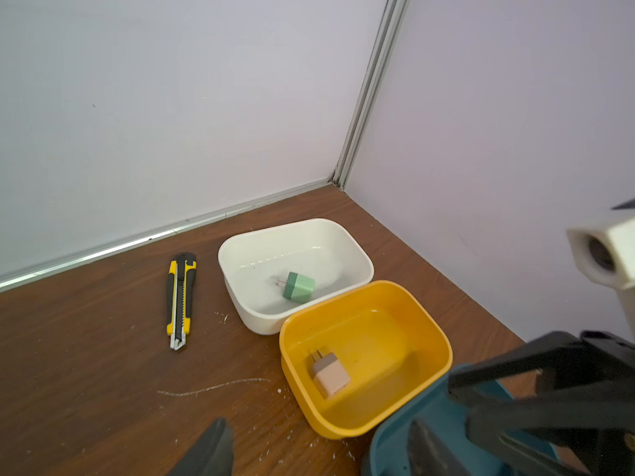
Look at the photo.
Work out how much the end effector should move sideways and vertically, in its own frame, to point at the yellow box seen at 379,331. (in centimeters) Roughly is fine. right 11 cm and down 23 cm
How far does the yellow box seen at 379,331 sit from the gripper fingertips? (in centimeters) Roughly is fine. 41 cm
